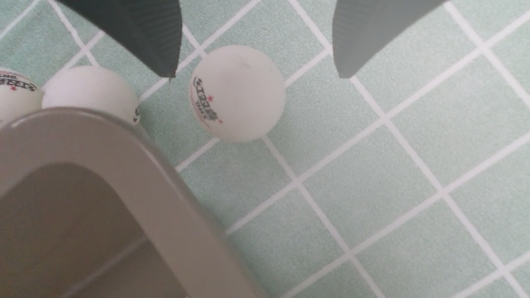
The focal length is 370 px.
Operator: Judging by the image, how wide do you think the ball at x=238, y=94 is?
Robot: 3.8 centimeters
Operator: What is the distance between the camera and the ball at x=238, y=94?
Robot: 13.9 centimeters
